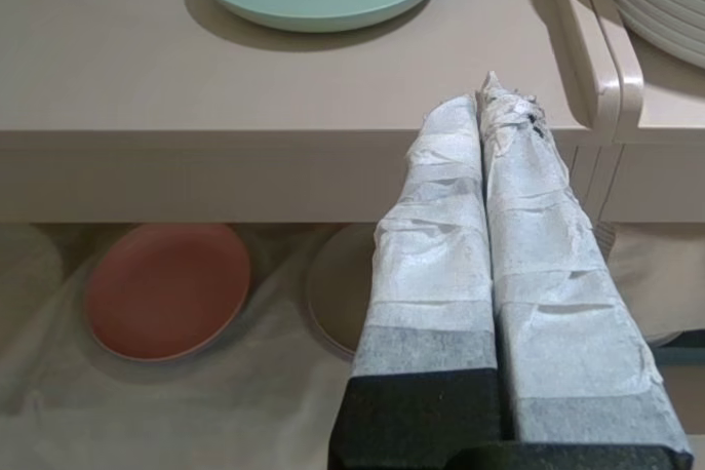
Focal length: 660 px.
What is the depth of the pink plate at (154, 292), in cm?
79.0
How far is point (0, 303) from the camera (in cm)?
78.1
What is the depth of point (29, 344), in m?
0.751
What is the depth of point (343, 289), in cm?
77.6
